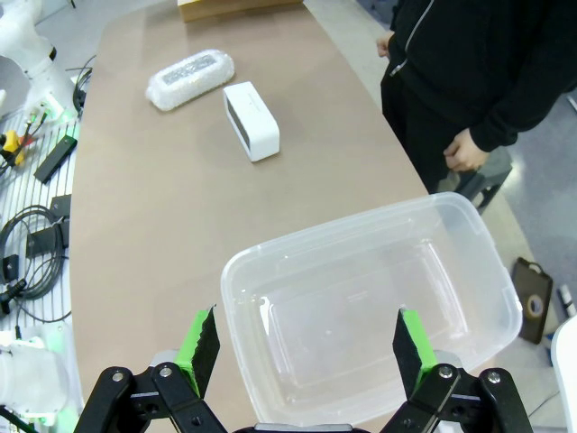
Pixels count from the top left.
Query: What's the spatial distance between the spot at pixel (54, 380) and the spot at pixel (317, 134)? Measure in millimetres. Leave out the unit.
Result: 674
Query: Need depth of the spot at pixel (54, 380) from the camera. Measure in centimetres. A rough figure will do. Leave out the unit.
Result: 45
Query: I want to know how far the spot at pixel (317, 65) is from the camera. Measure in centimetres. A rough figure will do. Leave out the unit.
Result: 64
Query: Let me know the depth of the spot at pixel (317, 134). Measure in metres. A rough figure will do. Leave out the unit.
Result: 0.55
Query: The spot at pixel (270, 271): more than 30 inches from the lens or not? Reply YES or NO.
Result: NO
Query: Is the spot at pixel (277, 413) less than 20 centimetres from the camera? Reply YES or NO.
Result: NO
